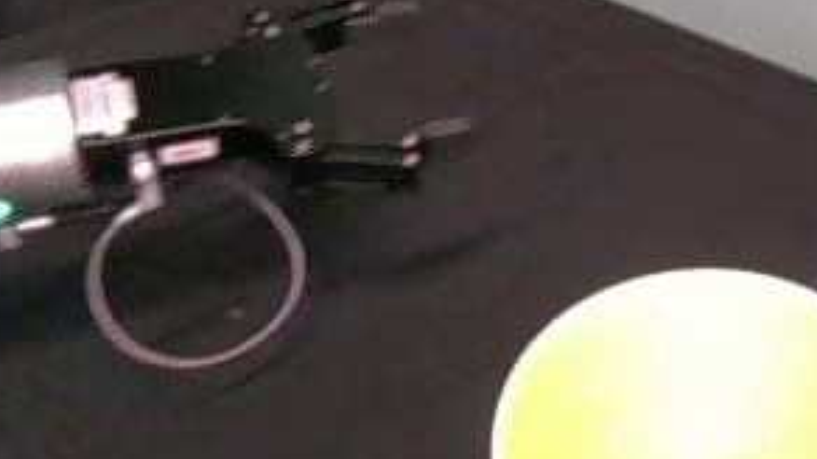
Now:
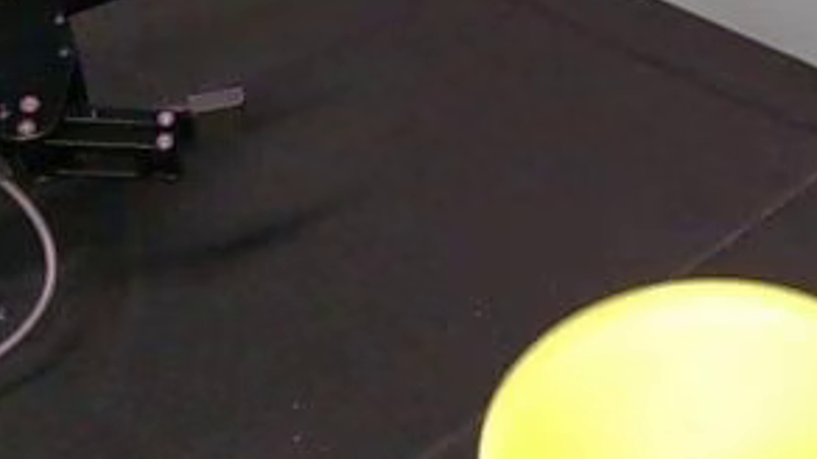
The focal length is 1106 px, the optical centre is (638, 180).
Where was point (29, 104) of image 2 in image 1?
[302, 127]
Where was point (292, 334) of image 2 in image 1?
[492, 330]
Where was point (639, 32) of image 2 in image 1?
[748, 86]
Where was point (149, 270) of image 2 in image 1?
[356, 279]
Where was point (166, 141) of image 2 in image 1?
[411, 160]
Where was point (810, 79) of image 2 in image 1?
out of view
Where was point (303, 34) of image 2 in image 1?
[449, 86]
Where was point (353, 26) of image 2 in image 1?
[493, 79]
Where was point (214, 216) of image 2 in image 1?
[403, 236]
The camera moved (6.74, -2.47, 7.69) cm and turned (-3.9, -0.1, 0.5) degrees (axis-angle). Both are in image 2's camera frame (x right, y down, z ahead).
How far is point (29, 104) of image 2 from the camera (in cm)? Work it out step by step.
Match in image 1: (302, 127)
Lens distortion: small
With the camera's turn undone = (302, 127) rotated by (3.9, 0.1, -0.5) degrees = (301, 54)
Shift in x = 301 - 29 = 272 px
Pixels from centre = 301 - 638 = -337 px
Depth = (focal length × move right - pixels from centre × move ahead) / shift = (1106 × 6.74 - (-337) × 7.69) / 272 = (7454.44 - (-2591.53)) / 272 = 10045.97 / 272 = 36.9 cm
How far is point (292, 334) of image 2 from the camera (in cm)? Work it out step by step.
Match in image 1: (492, 330)
Lens distortion: small
With the camera's turn undone = (492, 330) rotated by (3.9, 0.1, -0.5) degrees = (496, 255)
Shift in x = 496 - 292 = 204 px
Pixels from centre = 496 - 638 = -142 px
Depth = (focal length × move right - pixels from centre × move ahead) / shift = (1106 × 6.74 - (-142) × 7.69) / 204 = (7454.44 - (-1091.98)) / 204 = 8546.42 / 204 = 41.9 cm
